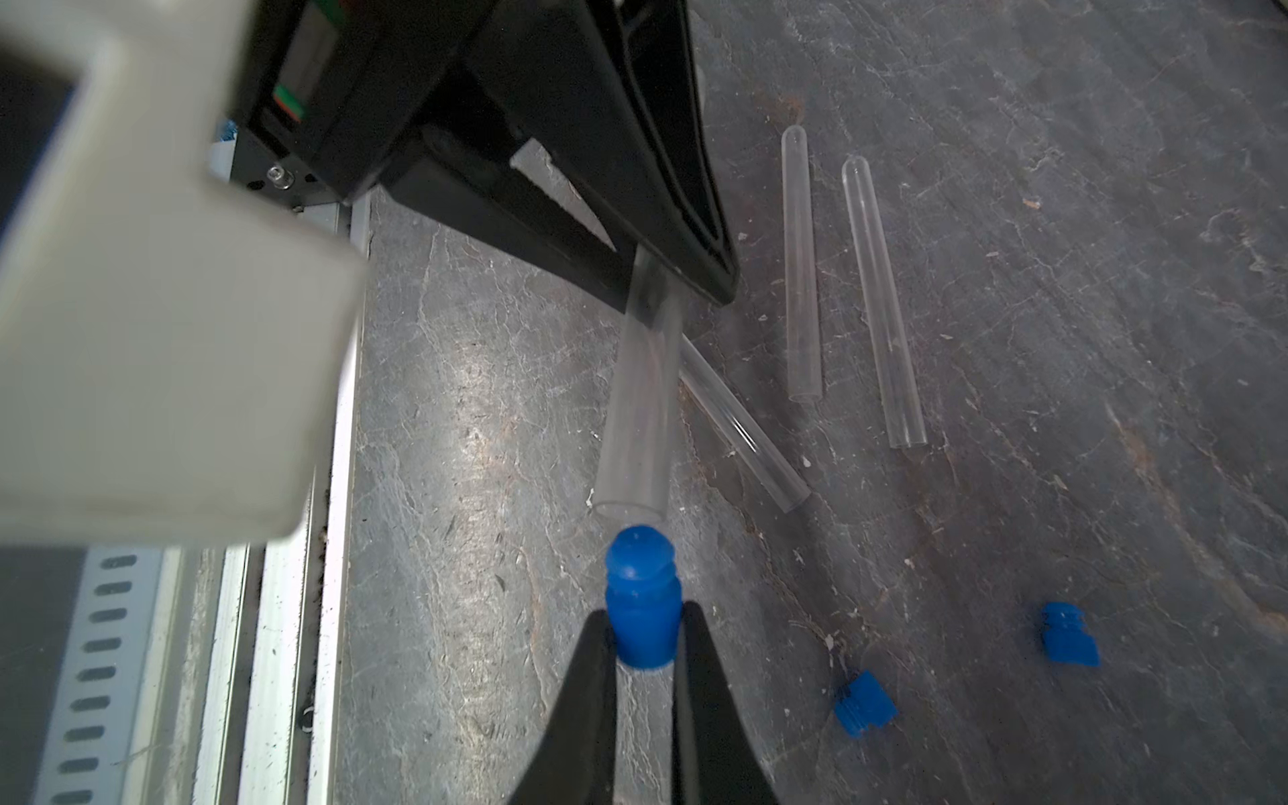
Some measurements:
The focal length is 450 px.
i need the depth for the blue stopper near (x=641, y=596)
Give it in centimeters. approximately 8.4 cm
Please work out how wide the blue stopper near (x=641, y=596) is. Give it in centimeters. approximately 1.5 cm
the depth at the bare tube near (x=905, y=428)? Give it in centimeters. approximately 20.4 cm
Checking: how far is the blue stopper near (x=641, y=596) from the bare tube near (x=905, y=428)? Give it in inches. approximately 6.8 in
